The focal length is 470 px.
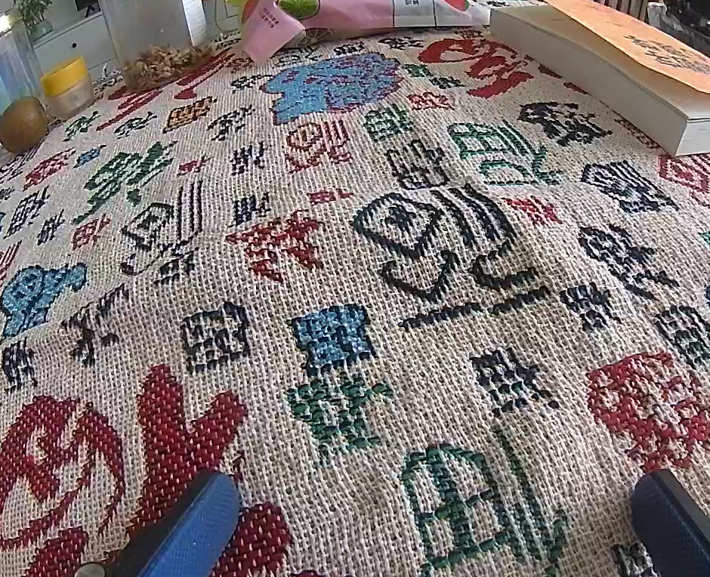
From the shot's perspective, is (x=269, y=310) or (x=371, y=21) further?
(x=371, y=21)

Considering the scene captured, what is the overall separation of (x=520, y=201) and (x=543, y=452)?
94mm

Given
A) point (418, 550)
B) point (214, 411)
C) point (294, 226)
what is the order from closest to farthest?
1. point (418, 550)
2. point (214, 411)
3. point (294, 226)

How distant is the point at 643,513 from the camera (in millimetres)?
83

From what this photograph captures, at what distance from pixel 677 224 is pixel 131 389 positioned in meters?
0.211

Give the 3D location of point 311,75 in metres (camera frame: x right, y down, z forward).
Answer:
(-0.033, -0.141, 0.287)

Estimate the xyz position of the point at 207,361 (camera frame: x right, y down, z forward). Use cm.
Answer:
(-4.7, 2.2, 14.0)

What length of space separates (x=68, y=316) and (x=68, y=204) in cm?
10.3

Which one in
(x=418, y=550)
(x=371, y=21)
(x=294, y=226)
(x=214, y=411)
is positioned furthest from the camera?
(x=371, y=21)

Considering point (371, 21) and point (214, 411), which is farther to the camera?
point (371, 21)

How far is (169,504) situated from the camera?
111 mm

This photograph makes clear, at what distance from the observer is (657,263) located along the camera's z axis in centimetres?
14.1

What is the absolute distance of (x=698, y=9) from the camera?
434 millimetres

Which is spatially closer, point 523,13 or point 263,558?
point 263,558

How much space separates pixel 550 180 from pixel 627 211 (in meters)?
0.036

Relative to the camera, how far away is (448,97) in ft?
0.779

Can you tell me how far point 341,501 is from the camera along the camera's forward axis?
106mm

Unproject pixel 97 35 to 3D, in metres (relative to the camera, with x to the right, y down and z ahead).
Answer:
(-1.491, -1.431, 2.031)

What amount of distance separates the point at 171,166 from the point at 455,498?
212 millimetres

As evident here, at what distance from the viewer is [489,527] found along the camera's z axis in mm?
95

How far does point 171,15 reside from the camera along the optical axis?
1.005 ft

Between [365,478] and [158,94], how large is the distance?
1.086ft

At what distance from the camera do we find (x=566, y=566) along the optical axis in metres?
0.085
